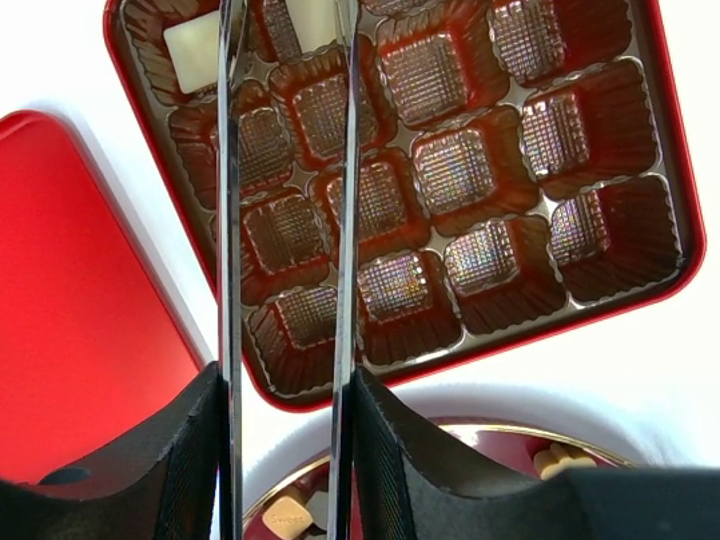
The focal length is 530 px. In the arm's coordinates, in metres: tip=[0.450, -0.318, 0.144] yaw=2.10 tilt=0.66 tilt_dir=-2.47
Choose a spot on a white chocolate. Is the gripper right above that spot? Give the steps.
White chocolate: pixel (191, 40)
Going straight down, the gripper lands at: (313, 295)
Error right in the picture ~ -0.052 m
Error up in the picture ~ 0.115 m
Picture right, in the arm's axes = (cos(yaw), sin(yaw)) = (cos(2.10), sin(2.10)) = (-0.505, 0.863)
Picture up, in the arm's axes = (-sin(yaw), cos(yaw)) = (-0.863, -0.505)
Move = error right * picture right + error up * picture up = -0.052 * (-0.505, 0.863) + 0.115 * (-0.863, -0.505) = (-0.073, -0.103) m
Goal = tip + move = (0.450, -0.318) + (-0.073, -0.103) = (0.377, -0.421) m
Length of the move = sqrt((-0.073)**2 + (-0.103)**2) = 0.126 m
Lined up (within 0.02 m)? 0.126 >= 0.02, so no
